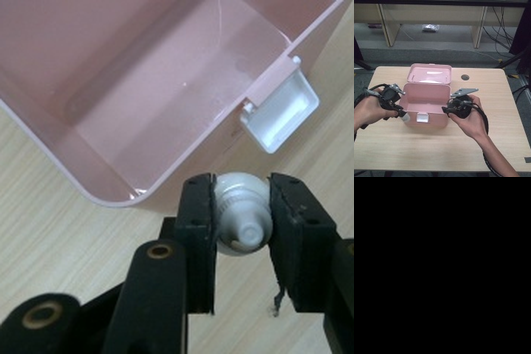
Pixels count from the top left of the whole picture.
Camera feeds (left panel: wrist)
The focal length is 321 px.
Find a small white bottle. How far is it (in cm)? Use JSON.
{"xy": [239, 214], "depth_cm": 8.7}
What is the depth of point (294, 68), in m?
0.167
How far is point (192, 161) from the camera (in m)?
0.178
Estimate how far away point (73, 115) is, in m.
0.297
